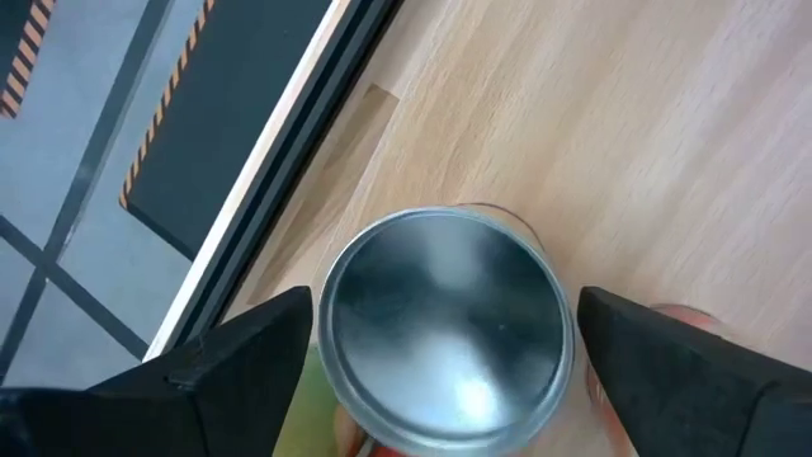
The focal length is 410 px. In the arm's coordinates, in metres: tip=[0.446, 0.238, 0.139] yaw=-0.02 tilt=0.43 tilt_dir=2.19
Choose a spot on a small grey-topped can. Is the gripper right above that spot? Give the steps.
Small grey-topped can: pixel (447, 343)
Spot straight below the gripper: (447, 304)
Gap right in the image: about 0.000 m
Gap up in the image: about -0.009 m
Image right, in the arm's axes = (cos(yaw), sin(yaw)) = (cos(-0.02), sin(-0.02)) = (1.000, -0.020)
Image up, in the arm's axes = (-sin(yaw), cos(yaw)) = (0.020, 1.000)
Move = gap right * image right + gap up * image up = 0.000 * (1.000, -0.020) + (-0.009) * (0.020, 1.000) = (0.000, -0.009) m
Target = tip + move = (0.446, 0.238) + (0.000, -0.009) = (0.446, 0.229) m
Length of the move = sqrt(0.000^2 + (-0.009)^2) = 0.009 m
Lined up (within 0.02 m)? 0.009 < 0.02, so yes
